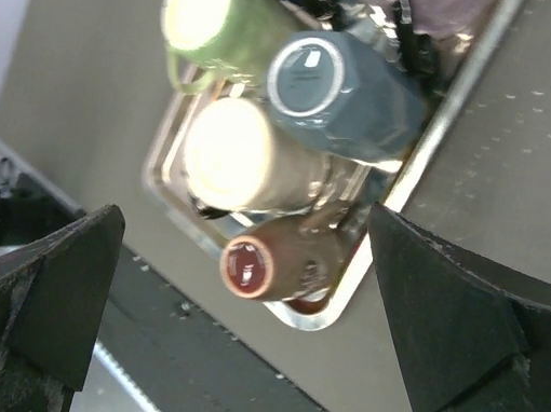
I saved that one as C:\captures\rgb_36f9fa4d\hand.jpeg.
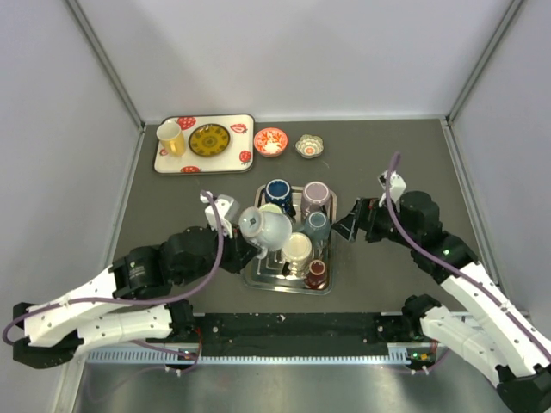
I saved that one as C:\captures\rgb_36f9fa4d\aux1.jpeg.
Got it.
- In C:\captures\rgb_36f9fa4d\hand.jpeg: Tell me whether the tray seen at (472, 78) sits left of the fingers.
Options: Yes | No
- No
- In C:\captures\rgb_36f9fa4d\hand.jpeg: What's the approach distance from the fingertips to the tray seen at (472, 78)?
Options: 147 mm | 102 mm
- 147 mm
